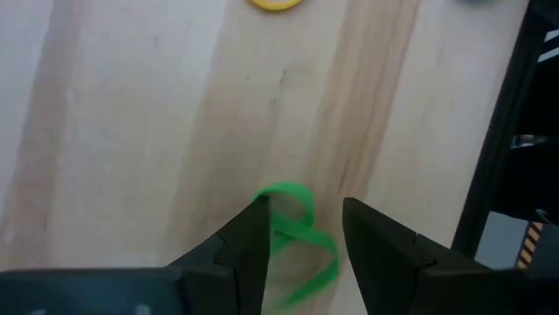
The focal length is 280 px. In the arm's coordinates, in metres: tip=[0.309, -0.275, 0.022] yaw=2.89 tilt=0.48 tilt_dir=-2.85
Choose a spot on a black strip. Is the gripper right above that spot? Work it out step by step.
Black strip: pixel (527, 52)
Spot straight below the gripper: (300, 205)
Gap right in the picture ≈ 0.124 m
Gap up in the picture ≈ 0.070 m
Picture right, in the arm's axes = (cos(yaw), sin(yaw)) = (cos(2.89), sin(2.89)) = (-0.969, 0.249)
Picture up, in the arm's axes = (-sin(yaw), cos(yaw)) = (-0.249, -0.969)
Move = gap right · picture right + gap up · picture up = 0.124 · (-0.969, 0.249) + 0.070 · (-0.249, -0.969) = (-0.138, -0.037) m
Goal = tip + move = (0.309, -0.275) + (-0.138, -0.037) = (0.171, -0.312) m
Length of the move = √((-0.138)² + (-0.037)²) = 0.143 m
Lined up (within 0.02 m)? 0.143 ≥ 0.02, so no
